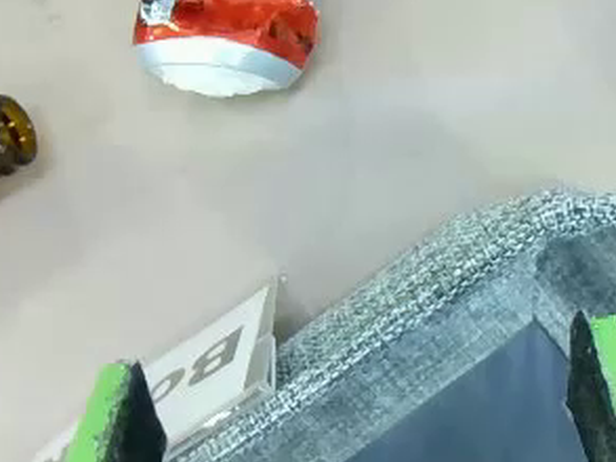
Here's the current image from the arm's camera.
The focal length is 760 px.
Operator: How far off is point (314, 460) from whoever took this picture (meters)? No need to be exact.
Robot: ~0.25 m
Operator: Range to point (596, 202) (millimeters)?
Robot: ~168 mm
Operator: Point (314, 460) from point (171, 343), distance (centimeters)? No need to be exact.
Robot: ~7 cm
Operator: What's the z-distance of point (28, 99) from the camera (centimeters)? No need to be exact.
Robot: ~28 cm
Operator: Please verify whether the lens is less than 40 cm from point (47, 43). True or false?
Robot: true
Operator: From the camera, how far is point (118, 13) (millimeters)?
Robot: ~271 mm
